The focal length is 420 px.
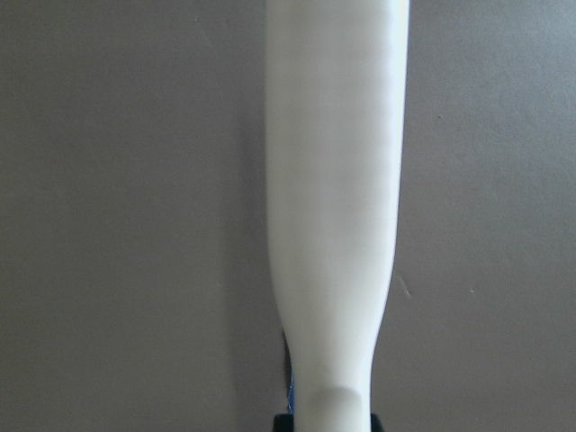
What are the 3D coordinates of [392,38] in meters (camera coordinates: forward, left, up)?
(0.112, -0.028, 0.047)

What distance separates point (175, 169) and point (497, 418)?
27.6cm

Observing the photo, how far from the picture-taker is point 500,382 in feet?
0.944

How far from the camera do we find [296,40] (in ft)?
0.360

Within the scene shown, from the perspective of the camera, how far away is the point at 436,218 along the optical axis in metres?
0.273

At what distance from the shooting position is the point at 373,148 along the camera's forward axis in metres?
0.110

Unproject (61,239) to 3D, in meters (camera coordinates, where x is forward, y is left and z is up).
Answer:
(0.248, 0.136, -0.015)

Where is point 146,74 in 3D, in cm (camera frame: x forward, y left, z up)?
(24.6, 8.4, 8.3)

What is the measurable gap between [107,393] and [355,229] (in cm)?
22.6

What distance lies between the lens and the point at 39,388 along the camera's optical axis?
0.254 m

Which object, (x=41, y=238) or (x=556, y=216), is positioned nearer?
(x=41, y=238)

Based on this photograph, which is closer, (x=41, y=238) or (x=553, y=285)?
(x=41, y=238)

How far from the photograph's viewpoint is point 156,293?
0.845 ft

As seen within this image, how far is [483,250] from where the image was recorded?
0.278m

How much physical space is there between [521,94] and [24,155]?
1.020ft

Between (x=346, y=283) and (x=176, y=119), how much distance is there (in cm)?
18.0

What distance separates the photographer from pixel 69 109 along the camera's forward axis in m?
0.243

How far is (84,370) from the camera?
256mm

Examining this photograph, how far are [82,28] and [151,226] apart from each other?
0.398 ft

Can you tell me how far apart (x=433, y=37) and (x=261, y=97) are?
0.115 metres

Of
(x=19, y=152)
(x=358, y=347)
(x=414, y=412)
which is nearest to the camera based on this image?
(x=358, y=347)

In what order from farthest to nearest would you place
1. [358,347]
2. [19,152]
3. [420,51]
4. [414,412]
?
1. [414,412]
2. [420,51]
3. [19,152]
4. [358,347]

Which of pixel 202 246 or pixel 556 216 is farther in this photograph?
pixel 556 216
